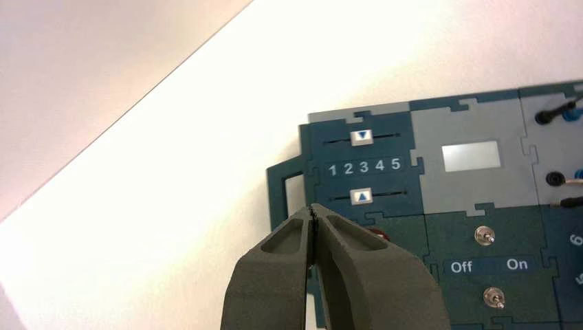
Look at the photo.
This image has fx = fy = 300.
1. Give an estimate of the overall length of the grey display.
around 49 mm
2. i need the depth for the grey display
around 276 mm
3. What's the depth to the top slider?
around 286 mm
